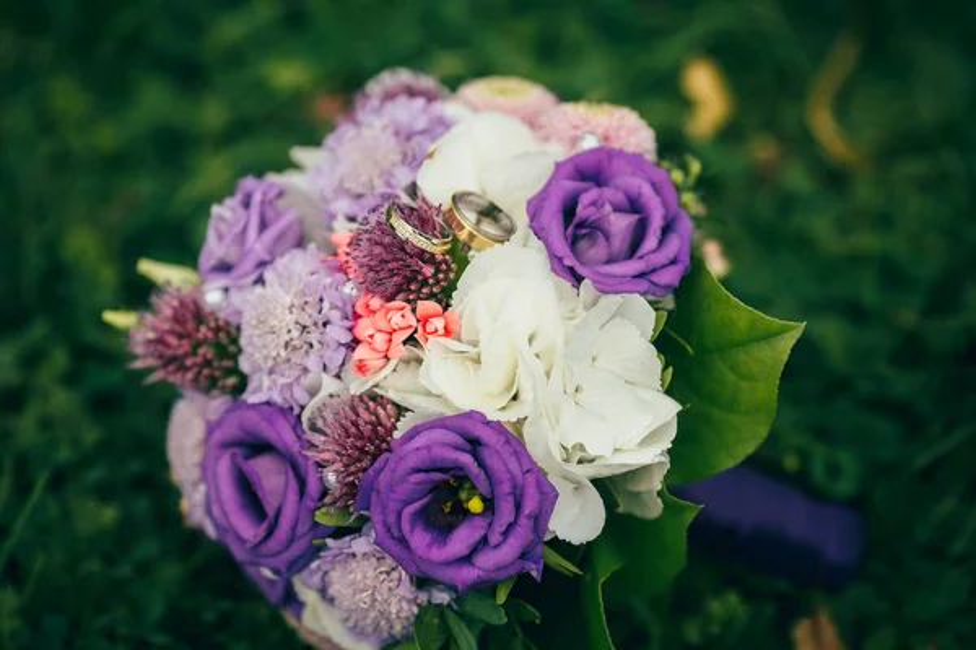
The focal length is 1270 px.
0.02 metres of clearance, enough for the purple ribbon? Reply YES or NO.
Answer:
NO.
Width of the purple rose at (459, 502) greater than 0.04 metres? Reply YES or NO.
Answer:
YES.
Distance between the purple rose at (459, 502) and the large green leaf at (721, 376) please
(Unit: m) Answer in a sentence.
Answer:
I get 0.101 metres.
